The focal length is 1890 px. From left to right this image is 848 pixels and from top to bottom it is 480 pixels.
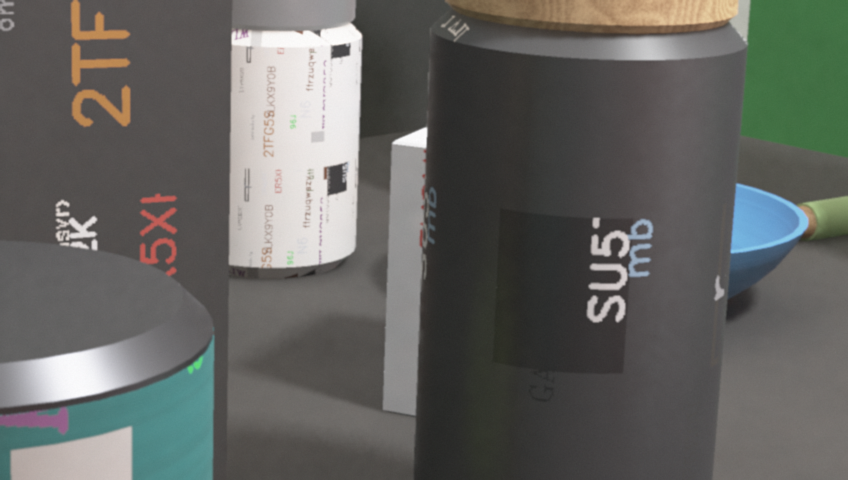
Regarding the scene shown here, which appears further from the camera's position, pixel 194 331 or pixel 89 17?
pixel 89 17

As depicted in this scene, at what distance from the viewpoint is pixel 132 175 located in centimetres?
42.6

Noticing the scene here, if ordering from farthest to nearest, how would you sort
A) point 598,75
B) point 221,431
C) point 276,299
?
point 276,299 > point 221,431 > point 598,75

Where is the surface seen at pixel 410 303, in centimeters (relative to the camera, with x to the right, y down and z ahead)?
(-0.4, 1.9, 55.8)

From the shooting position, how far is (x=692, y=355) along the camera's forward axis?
43.0 cm

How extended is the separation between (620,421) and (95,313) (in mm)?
203

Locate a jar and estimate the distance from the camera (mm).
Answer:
(293,136), 689 mm

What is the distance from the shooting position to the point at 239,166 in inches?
27.21

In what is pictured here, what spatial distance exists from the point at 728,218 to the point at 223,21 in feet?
0.40

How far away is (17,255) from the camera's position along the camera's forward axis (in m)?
0.27

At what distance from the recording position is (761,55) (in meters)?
1.19

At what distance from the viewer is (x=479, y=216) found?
42.0 centimetres

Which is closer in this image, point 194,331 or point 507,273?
point 194,331

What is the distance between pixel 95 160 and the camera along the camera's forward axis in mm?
421

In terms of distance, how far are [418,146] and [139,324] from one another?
0.31 metres

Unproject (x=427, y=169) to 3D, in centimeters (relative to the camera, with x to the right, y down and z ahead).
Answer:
(0.1, -1.6, 43.9)

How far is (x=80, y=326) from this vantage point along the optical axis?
0.24m

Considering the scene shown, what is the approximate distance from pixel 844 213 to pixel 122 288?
1.912ft
